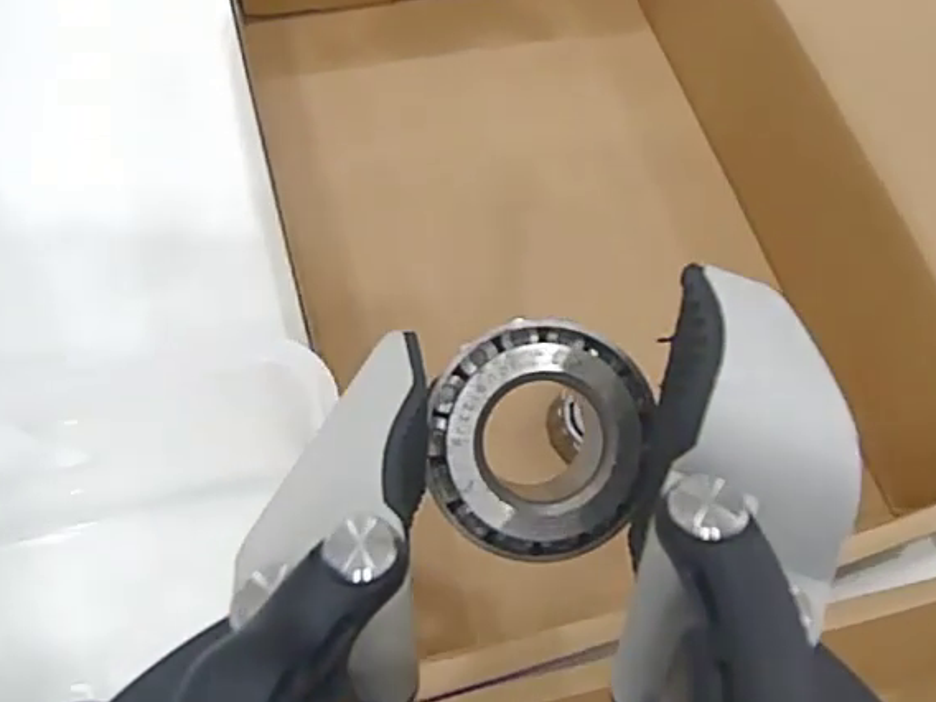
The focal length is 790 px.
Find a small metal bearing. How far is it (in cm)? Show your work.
Location: (602, 414)
Opposite edges: (521, 557), (553, 320)
Apparent size = sqrt((553 - 521)**2 + (557 - 320)**2) = 239 px
True size ~ 3.6 cm
Depth = focal length * true size / apparent size = 790 * 3.6 / 239 = 11.9 cm
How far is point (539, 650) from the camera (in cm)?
20.5
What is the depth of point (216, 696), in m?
0.071
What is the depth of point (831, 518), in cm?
8.7
